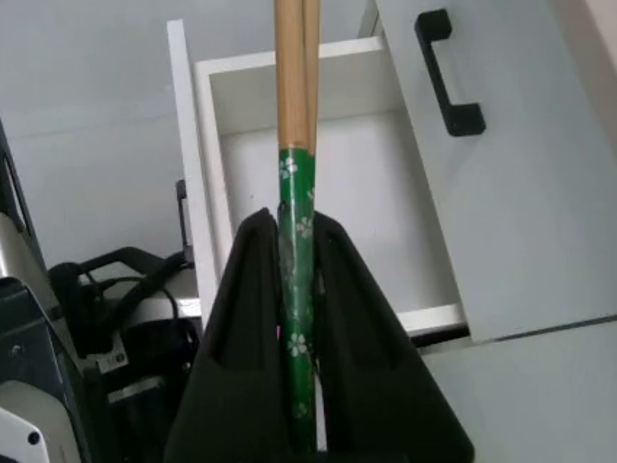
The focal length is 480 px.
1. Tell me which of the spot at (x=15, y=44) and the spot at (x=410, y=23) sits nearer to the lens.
The spot at (x=410, y=23)
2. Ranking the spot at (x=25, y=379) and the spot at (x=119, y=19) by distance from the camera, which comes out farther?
The spot at (x=119, y=19)
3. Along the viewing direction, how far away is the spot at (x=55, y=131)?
99.5 cm
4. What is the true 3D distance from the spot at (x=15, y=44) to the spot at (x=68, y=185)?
42.1 cm
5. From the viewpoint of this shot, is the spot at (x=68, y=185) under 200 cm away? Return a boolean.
True
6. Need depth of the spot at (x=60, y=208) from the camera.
93.9 cm
